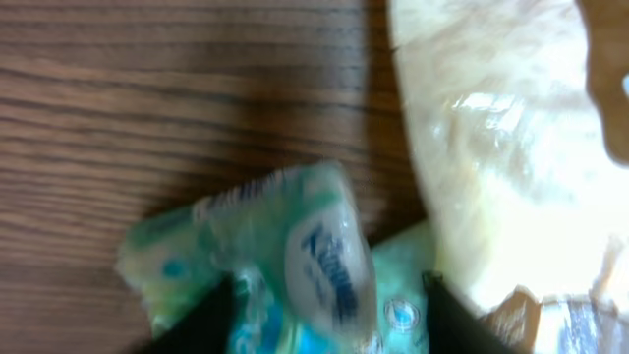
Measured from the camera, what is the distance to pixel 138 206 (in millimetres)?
115

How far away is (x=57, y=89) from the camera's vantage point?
105 mm

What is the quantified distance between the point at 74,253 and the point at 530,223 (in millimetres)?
173

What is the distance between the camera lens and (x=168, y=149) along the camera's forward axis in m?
0.111

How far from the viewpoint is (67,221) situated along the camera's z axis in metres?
0.116

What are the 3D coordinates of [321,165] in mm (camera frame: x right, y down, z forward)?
(2, -4, 110)

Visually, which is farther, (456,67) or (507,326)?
(507,326)

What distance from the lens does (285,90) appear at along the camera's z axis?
4.22 inches

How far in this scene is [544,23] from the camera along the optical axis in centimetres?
10.3

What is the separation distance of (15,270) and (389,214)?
0.144m

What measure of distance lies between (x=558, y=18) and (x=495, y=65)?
0.025m

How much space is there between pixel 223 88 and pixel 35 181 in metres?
0.076

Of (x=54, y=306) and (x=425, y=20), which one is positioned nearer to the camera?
(x=425, y=20)

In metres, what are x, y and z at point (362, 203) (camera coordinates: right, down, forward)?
(0.017, 0.009, 0.118)

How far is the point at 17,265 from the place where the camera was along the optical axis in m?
0.120

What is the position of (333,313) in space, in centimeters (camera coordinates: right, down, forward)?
(0.5, 4.0, 9.3)

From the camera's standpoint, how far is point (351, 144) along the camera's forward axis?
11.3 centimetres

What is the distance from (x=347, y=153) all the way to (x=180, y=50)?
0.065 m

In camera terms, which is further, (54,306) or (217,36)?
(54,306)

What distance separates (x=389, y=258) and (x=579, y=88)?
8.9 centimetres

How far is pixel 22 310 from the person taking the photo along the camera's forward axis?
0.125m
